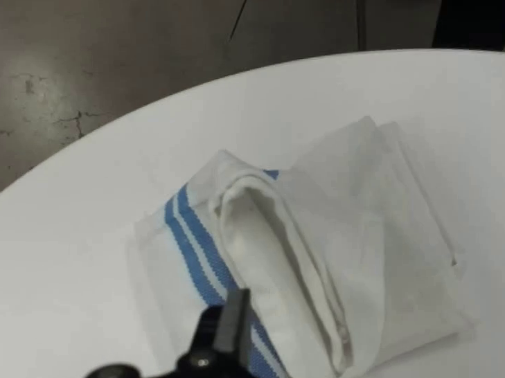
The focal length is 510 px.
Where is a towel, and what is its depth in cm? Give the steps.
Position in the image: (348, 198)
Endpoints: (157, 303), (443, 231)
Apparent size = sqrt((443 - 157)^2 + (303 - 231)^2) = 295 px
Real size ≈ 19.3 cm
Depth = focal length * real size / apparent size = 510 * 19.3 / 295 = 33.4 cm
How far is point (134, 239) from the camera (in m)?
0.355
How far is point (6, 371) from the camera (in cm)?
35.7
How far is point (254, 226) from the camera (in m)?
0.273
